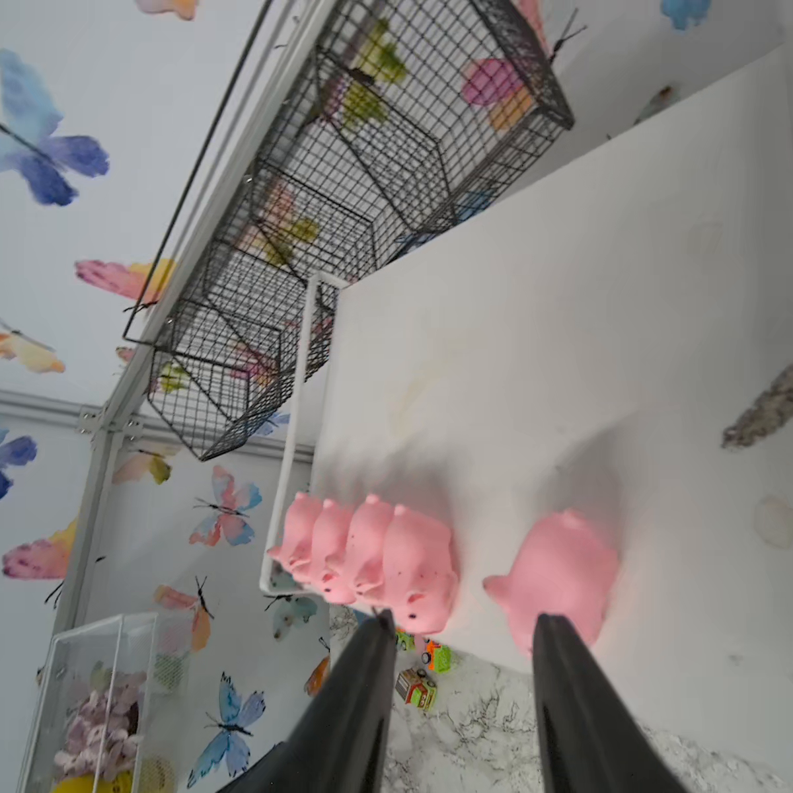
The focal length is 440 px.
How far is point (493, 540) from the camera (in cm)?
18.5
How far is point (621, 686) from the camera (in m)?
0.14
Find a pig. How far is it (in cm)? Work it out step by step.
Pixel: (564, 568)
Opposite edges: (513, 638), (603, 541)
Apparent size = sqrt((603 - 513)^2 + (638 - 541)^2) = 132 px
Real size ≈ 4.1 cm
Distance = focal length * real size / apparent size = 440 * 4.1 / 132 = 13.7 cm
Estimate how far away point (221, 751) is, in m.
0.72
